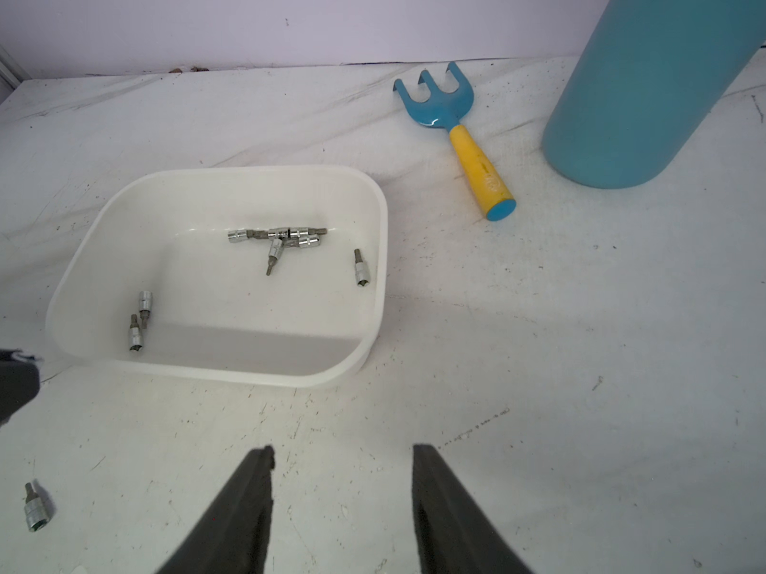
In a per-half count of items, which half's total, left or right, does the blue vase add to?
right
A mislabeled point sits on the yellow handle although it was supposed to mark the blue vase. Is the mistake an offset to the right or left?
left
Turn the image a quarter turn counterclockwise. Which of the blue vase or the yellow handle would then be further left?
the blue vase
